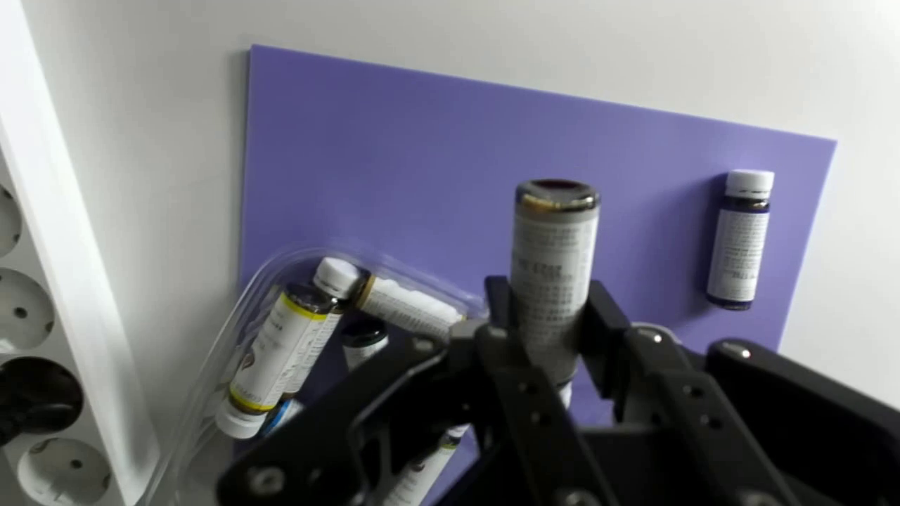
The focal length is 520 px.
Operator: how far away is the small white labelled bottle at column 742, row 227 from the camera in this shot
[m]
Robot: About 0.279 m.
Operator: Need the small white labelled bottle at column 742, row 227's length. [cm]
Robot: About 7.7 cm.
